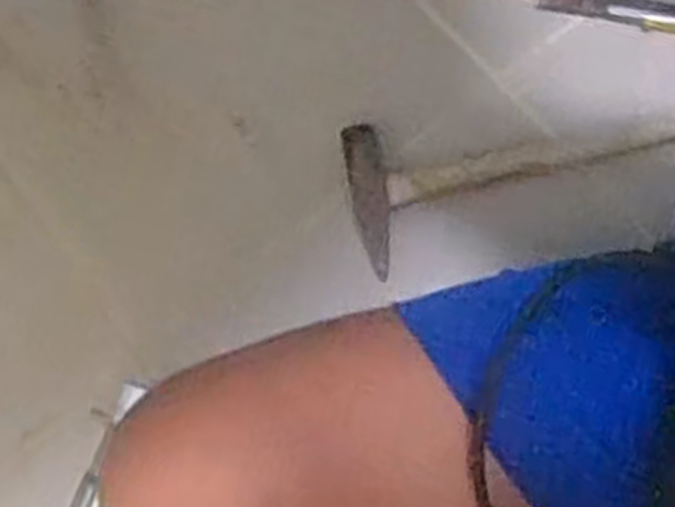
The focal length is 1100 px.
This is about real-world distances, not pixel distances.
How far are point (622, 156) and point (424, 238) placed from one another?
0.479 ft

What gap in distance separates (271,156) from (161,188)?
78 mm

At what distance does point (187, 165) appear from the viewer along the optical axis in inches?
30.35

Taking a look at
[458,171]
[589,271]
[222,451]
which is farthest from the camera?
[458,171]

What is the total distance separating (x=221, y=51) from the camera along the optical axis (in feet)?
2.586

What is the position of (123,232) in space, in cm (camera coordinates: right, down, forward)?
(-14.4, -1.5, 75.7)

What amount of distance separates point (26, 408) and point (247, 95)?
0.844 feet

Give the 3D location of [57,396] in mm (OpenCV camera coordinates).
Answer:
(-175, 89, 704)

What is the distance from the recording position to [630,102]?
737 mm

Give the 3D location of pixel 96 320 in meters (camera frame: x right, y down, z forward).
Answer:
(-0.157, 0.043, 0.730)

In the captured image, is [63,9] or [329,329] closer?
[329,329]

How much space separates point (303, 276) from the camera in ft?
2.389

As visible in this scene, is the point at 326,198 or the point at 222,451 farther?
the point at 326,198

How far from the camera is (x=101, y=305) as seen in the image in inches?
28.92

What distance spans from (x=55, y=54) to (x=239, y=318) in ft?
0.804

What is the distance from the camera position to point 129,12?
79.8cm

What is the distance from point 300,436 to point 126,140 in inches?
13.16

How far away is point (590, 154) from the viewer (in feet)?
2.409

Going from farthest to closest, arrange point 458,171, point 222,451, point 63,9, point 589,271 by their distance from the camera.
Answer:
point 63,9, point 458,171, point 589,271, point 222,451

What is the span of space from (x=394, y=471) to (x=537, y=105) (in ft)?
1.072

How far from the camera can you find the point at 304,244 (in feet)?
2.421

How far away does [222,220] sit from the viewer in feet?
2.474

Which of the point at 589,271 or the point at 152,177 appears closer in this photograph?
the point at 589,271
